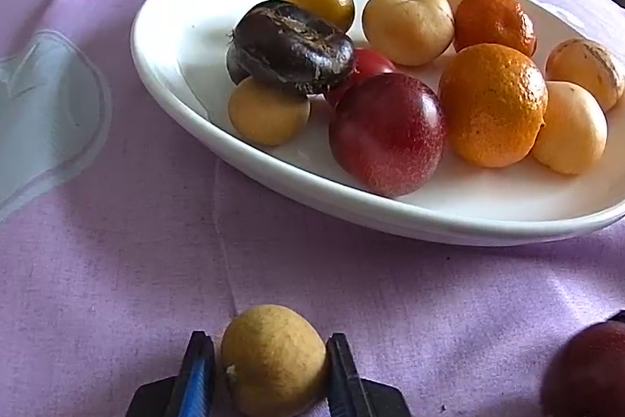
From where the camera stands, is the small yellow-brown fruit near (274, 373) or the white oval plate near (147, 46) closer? the small yellow-brown fruit
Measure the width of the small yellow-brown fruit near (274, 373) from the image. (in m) 0.026 m
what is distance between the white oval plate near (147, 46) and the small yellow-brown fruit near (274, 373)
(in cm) 13.7 cm
